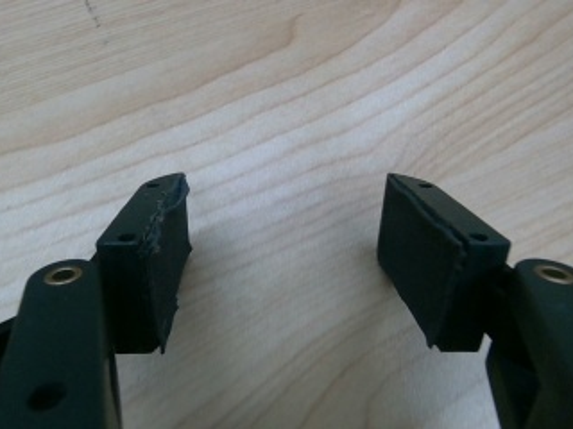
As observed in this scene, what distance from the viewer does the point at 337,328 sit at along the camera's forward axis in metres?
0.100

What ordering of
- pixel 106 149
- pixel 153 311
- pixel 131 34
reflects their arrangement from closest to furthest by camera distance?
pixel 153 311 < pixel 106 149 < pixel 131 34

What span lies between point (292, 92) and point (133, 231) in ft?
0.279

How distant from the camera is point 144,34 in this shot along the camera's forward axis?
143 millimetres

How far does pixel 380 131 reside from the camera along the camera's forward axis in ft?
0.426

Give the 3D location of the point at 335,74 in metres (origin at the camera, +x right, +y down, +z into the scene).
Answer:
(0.017, -0.050, 0.140)

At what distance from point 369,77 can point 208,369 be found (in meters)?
0.110

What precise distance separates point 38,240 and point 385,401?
10.0 cm

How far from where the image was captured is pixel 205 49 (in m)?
0.141

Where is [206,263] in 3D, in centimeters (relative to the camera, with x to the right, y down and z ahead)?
(-2.2, 1.3, 10.5)

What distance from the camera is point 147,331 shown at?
7.2cm

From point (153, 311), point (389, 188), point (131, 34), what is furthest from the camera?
point (131, 34)

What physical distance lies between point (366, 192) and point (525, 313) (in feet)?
0.198

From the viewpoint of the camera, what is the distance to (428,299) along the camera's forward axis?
3.20 inches

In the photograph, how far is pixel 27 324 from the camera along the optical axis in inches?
2.12

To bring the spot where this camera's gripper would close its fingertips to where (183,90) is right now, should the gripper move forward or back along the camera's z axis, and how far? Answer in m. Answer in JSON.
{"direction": "forward", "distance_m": 0.024}

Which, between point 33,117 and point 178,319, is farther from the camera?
point 33,117

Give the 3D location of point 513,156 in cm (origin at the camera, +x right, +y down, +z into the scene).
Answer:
(7.2, -1.9, 12.9)

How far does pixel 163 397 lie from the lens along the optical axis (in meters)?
0.089

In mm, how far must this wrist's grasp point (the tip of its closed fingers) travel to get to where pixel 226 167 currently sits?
22

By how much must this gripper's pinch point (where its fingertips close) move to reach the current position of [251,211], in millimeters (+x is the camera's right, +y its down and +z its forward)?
(-8, 4, 5)

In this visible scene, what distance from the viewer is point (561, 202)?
122 millimetres

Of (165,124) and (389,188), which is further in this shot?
(165,124)

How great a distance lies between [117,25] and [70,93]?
3.6 centimetres

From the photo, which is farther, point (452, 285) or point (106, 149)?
point (106, 149)

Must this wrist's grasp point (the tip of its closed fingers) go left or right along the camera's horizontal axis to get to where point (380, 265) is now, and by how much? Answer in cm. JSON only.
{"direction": "right", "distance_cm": 2.8}

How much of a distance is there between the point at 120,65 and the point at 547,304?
5.53 inches
